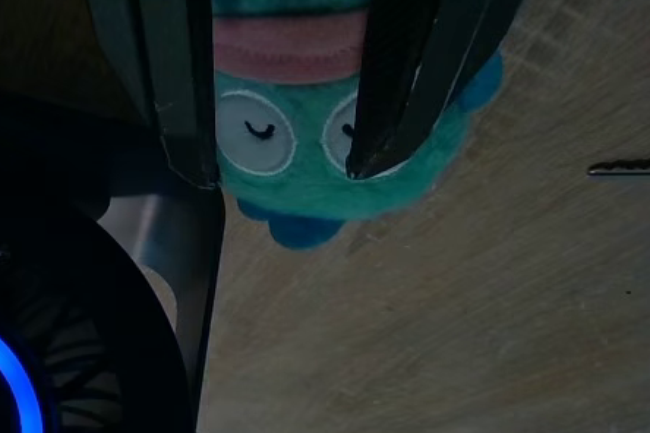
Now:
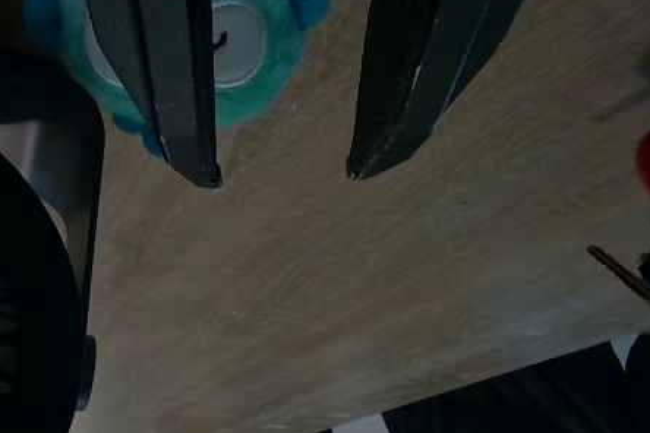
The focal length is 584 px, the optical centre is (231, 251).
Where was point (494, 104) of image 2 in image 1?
out of view
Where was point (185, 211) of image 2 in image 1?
[301, 287]
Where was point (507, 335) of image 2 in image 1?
out of view
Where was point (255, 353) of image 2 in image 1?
[363, 431]
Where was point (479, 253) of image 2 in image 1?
[641, 348]
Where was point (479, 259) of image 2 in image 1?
[640, 354]
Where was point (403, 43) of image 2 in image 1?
on the gripper
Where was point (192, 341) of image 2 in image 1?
[296, 414]
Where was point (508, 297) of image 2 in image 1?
out of view
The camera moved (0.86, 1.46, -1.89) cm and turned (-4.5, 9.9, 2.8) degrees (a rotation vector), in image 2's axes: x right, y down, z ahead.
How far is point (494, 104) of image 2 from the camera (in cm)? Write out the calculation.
Match in image 1: out of view, so can't triangulate
Depth by eye ≈ 23.1 cm
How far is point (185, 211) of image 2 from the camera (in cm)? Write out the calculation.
Match in image 1: (301, 287)
Lens distortion: small
With the camera's turn undone = (301, 287) rotated by (4.5, -9.9, -2.8) degrees = (200, 240)
Shift in y = 240 − 211 = 29 px
Pixels from centre = 240 − 251 = -11 px
Depth = (focal length × move down − pixels from centre × move ahead) ÷ shift = (584 × 1.46 − (-11) × (-1.89)) ÷ 29 = (852.64 − 20.79) ÷ 29 = 831.85 ÷ 29 = 28.7 cm
